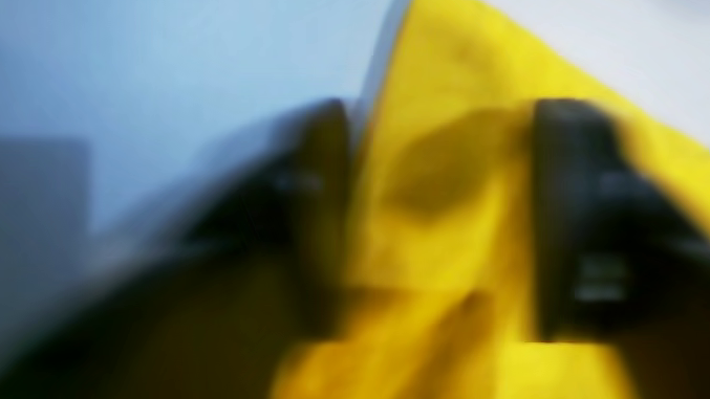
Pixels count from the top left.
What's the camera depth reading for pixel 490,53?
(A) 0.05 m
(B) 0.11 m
(B) 0.11 m
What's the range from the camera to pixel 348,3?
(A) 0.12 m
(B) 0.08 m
(A) 0.12 m
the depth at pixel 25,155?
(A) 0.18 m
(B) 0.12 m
(B) 0.12 m
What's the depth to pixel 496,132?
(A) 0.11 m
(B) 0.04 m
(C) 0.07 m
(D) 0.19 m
(A) 0.11 m
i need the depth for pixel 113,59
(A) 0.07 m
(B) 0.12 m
(B) 0.12 m
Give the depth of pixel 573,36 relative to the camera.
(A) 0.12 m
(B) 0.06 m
(A) 0.12 m
